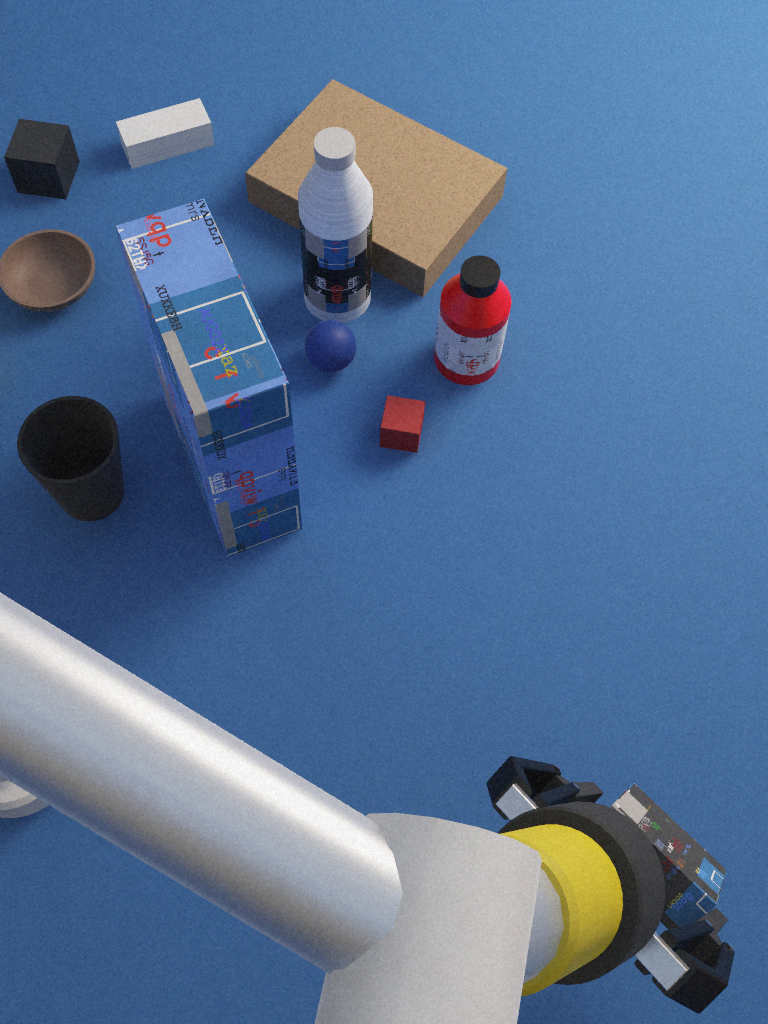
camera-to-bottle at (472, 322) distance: 89.0 cm
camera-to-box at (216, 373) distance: 71.3 cm
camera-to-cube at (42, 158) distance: 100.1 cm
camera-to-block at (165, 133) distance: 103.9 cm
